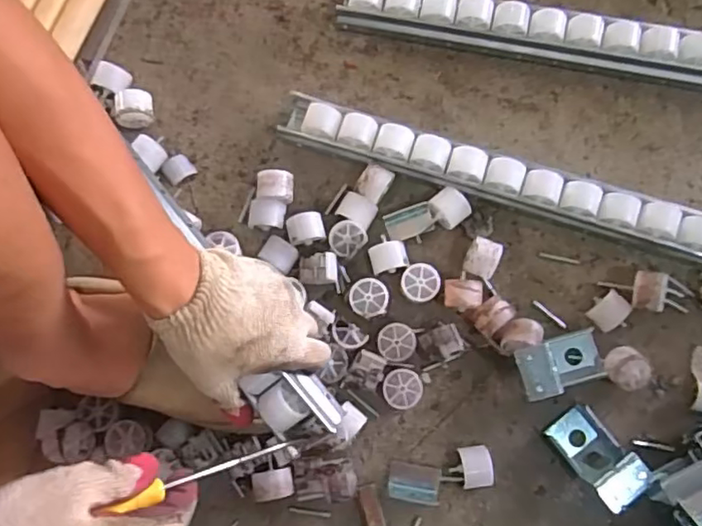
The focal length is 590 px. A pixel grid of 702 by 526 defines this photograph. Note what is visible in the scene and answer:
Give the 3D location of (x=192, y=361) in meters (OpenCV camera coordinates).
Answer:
(-0.113, 0.070, 0.423)

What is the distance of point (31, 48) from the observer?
0.308m

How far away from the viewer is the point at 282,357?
44.2 cm

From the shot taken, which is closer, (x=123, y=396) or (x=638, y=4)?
(x=123, y=396)

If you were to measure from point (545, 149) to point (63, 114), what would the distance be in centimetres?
44.2

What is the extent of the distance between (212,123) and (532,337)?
1.223ft

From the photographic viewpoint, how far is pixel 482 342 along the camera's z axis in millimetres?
553

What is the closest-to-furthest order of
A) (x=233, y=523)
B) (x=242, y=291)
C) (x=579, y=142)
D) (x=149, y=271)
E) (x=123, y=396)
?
(x=149, y=271) → (x=242, y=291) → (x=123, y=396) → (x=233, y=523) → (x=579, y=142)

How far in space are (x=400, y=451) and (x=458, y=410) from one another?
0.211ft

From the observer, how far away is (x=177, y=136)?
1.974ft

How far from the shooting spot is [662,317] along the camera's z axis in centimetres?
55.4

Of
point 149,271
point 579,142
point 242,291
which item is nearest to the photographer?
point 149,271

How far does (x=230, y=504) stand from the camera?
53.1cm

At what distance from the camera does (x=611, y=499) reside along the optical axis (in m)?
0.490

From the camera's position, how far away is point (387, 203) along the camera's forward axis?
583mm

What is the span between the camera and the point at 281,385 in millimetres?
463

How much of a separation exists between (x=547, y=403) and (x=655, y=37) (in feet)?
1.184

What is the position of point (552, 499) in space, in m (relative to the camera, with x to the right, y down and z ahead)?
(0.178, 0.210, 0.526)

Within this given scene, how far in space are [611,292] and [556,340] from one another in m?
0.072

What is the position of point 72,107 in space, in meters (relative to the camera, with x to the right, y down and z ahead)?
(-0.155, -0.087, 0.330)

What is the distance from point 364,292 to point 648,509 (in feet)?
1.028

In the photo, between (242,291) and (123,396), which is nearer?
(242,291)

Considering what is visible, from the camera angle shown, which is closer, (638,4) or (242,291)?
(242,291)
